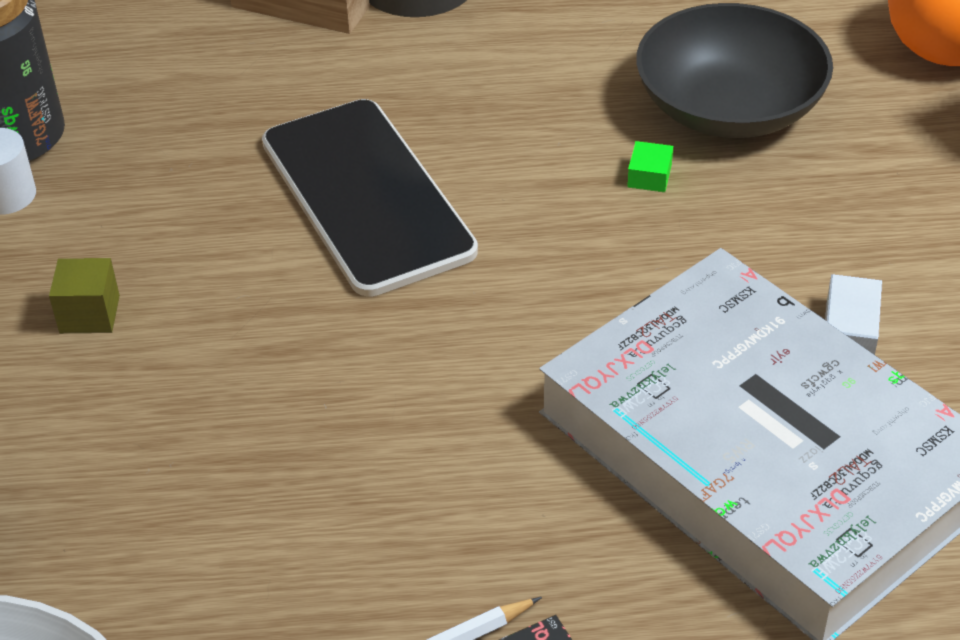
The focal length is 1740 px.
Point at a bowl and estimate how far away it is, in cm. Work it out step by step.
Location: (734, 68)
Opposite edges: (638, 70), (832, 70)
Span in pixels = 832 − 638 = 194 px
Physical span ≈ 11.1 cm
Depth = focal length × physical span / span in pixels = 1740 × 11.1 / 194 = 99.6 cm
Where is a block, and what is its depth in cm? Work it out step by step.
Location: (84, 295)
Opposite edges: (84, 258), (84, 332)
Span in pixels = 332 − 258 = 74 px
Physical span ≈ 3.9 cm
Depth = focal length × physical span / span in pixels = 1740 × 3.9 / 74 = 91.7 cm
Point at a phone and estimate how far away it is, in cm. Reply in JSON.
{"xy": [369, 197], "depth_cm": 96.6}
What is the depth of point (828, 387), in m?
0.827
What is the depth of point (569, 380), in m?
0.834
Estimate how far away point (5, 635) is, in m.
0.741
